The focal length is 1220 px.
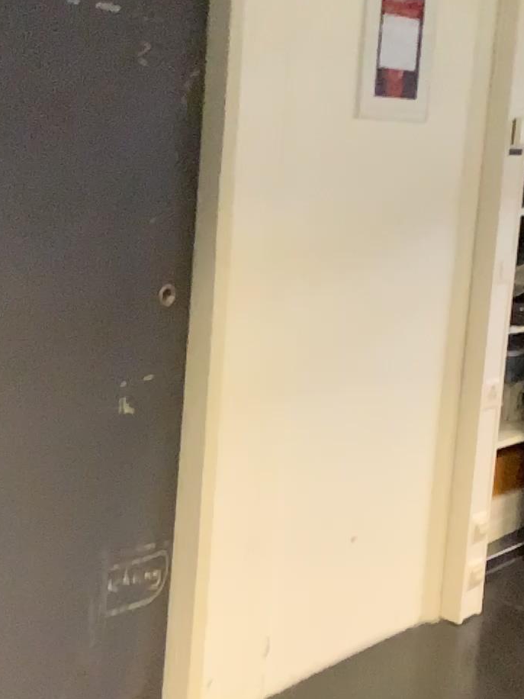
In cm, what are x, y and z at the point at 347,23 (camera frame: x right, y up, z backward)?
(21, 80, -296)

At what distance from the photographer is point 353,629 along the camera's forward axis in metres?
3.45

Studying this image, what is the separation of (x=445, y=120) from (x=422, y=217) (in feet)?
0.92

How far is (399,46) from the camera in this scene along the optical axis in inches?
123

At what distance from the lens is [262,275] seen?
2.89 metres

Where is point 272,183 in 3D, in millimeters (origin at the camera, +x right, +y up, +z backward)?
(26, 390, -2853)

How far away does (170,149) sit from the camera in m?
2.68

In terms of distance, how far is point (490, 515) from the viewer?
164 inches

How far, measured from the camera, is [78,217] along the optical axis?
2.52 metres

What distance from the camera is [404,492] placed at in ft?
11.6

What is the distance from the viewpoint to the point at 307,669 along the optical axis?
3.31m

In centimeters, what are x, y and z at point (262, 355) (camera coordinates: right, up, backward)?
(0, -1, -294)

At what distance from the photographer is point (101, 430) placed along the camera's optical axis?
269 centimetres
